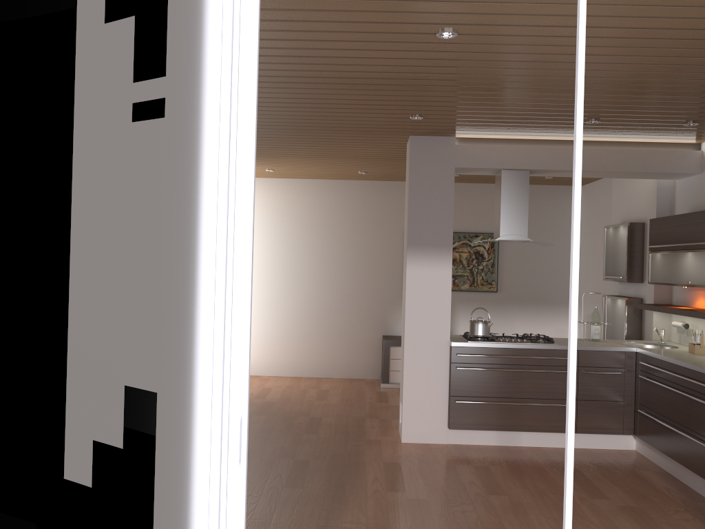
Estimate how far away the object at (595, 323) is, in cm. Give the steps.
Edges: (596, 306), (596, 341)
Real size ≈ 32.3 cm
Size in pixels = 341 - 306 = 35 px
Focal length ≈ 610 px
Distance = focal length · real size / size in pixels = 610 · 32.3 / 35 = 562.9 cm
